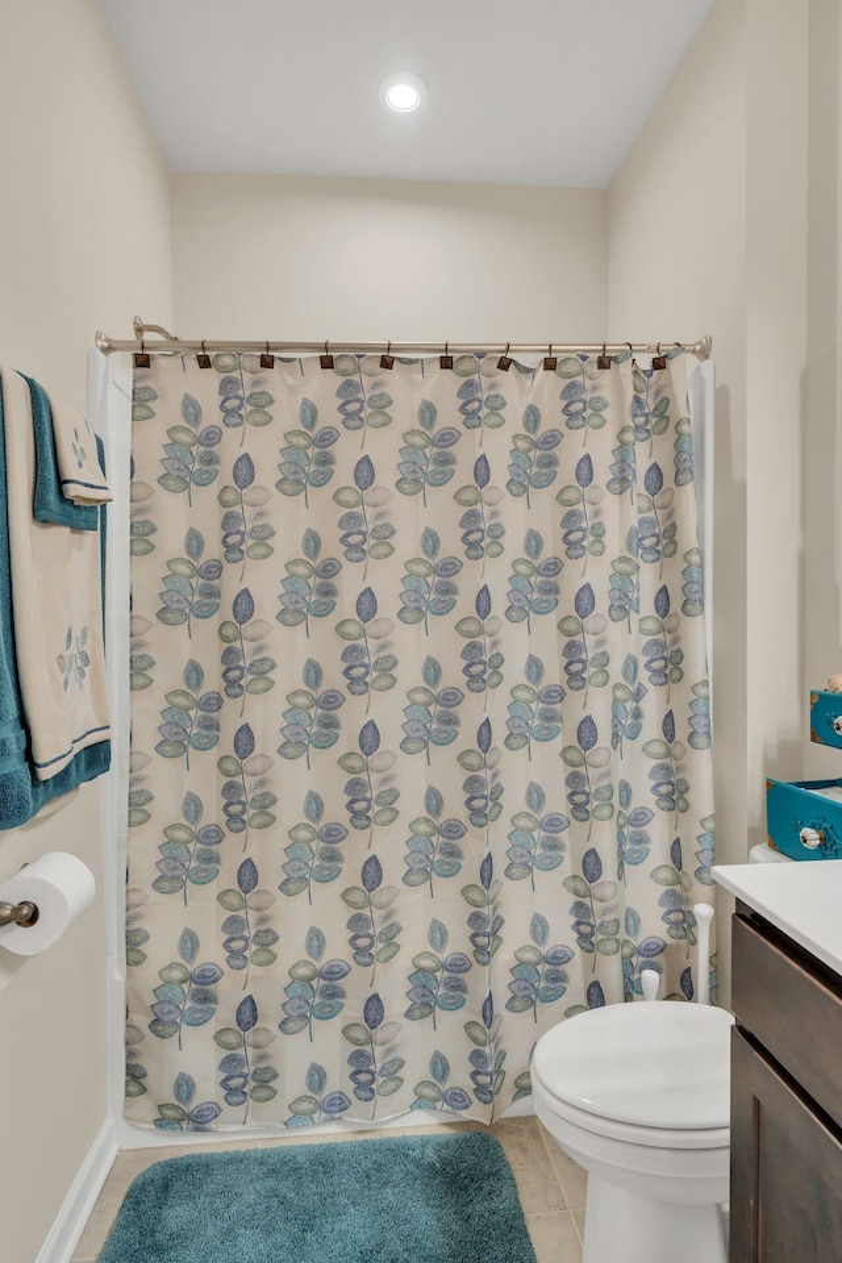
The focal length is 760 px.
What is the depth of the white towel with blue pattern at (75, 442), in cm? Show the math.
Edge pixels: (55, 395), (85, 505)
Actual span ≈ 20.6 cm
Span in the image = √((85 - 55)² + (505 - 395)²) = 114 px
Depth = focal length · actual span / span in the image = 760 · 20.6 / 114 = 137.3 cm
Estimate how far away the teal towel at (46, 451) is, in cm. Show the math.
Edge pixels: (34, 380), (44, 525)
Actual span ≈ 24.5 cm
Span in the image = √((44 - 34)² + (525 - 380)²) = 145 px
Depth = focal length · actual span / span in the image = 760 · 24.5 / 145 = 128.4 cm
